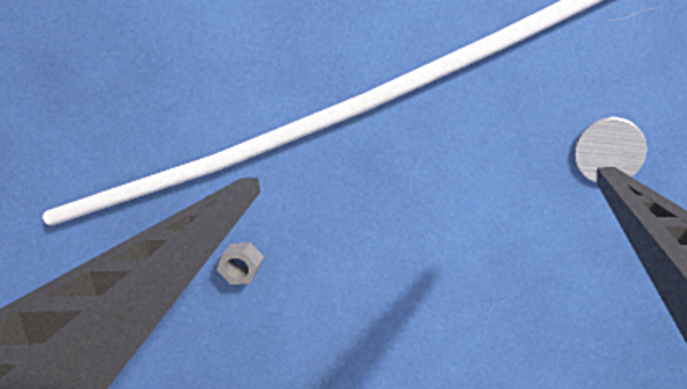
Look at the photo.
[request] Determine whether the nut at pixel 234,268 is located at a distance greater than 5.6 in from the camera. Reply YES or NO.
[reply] YES.
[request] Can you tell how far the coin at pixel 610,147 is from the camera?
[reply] About 5.9 in.
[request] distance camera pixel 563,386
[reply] About 7.8 in.
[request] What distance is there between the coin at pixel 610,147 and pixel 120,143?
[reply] About 6.6 in.
